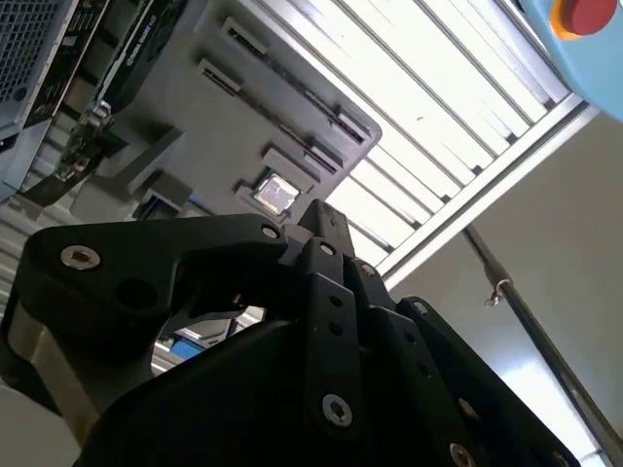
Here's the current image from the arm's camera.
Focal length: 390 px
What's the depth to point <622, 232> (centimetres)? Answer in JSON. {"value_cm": 124.3}
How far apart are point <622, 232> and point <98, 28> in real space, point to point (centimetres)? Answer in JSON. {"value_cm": 152.1}
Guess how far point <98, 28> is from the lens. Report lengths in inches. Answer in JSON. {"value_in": 12.2}
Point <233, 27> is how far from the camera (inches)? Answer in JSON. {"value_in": 11.3}
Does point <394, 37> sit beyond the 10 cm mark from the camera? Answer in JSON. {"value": true}
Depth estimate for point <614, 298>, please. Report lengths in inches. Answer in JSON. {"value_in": 54.0}
